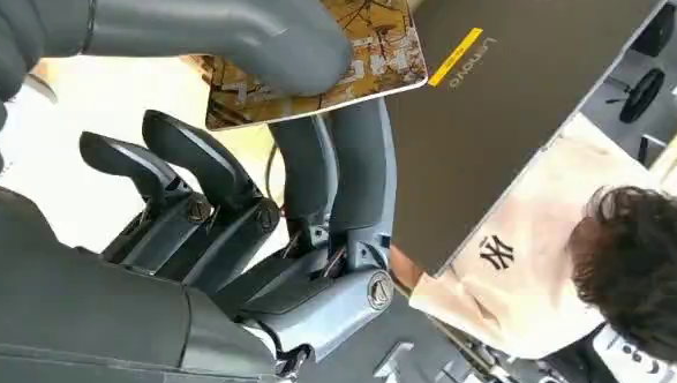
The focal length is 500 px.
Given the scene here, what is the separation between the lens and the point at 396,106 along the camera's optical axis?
1.677ft

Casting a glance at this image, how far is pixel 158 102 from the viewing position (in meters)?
0.42

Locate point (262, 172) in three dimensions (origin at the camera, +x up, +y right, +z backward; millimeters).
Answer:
(22, -86, -567)

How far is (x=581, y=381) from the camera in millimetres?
1970

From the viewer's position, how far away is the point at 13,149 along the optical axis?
346 millimetres

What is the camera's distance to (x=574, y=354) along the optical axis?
2.04 metres

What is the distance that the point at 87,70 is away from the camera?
363 millimetres

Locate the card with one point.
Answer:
[365,24]

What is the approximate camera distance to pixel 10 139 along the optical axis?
0.34 metres

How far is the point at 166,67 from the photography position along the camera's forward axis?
15.96 inches

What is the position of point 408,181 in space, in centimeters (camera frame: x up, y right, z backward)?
(0.9, 6.3, -44.8)
